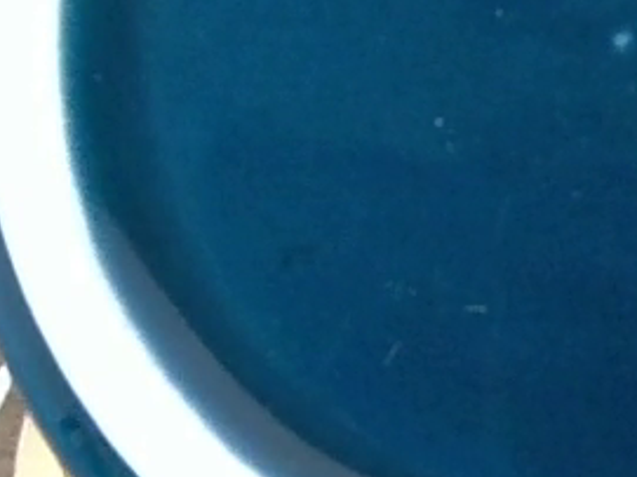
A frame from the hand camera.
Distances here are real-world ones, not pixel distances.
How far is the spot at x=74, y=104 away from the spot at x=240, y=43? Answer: Close to 1.2 cm.
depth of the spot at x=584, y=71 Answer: Somewhere near 6.0 cm.
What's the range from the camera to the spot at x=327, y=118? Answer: Looks like 6.4 cm.
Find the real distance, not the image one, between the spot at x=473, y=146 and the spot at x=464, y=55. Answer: Around 0.6 cm.
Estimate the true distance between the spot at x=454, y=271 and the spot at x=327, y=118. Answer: About 1.4 cm, straight-line.
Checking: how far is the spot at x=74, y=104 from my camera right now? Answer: The spot at x=74, y=104 sits about 6.2 cm away.
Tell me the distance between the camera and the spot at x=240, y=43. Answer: The spot at x=240, y=43 sits about 6.5 cm away.
